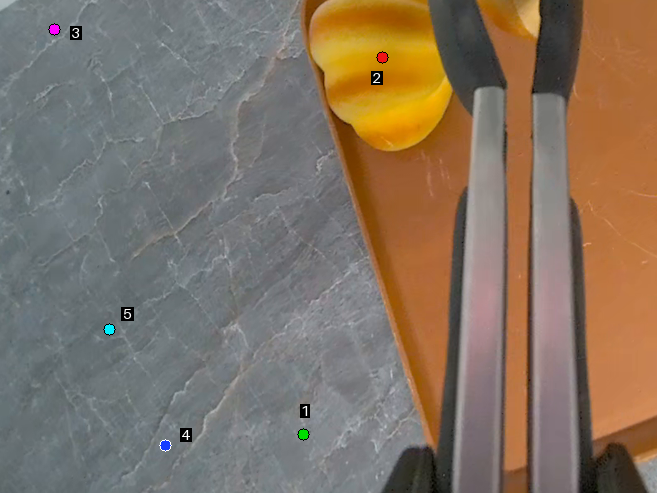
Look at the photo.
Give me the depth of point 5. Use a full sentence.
From the lens, point 5 is about 37.4 centimetres away.
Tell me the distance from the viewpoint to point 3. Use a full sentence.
Point 3 sits 41.5 centimetres from the camera.
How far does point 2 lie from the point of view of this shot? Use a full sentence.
The camera depth at point 2 is 24.4 centimetres.
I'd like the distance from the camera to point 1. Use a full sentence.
The z-distance from the camera to point 1 is 30.7 centimetres.
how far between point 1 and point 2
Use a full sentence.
Taking depth into account, point 1 and point 2 are 17.7 centimetres apart.
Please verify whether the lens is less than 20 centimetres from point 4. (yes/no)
no
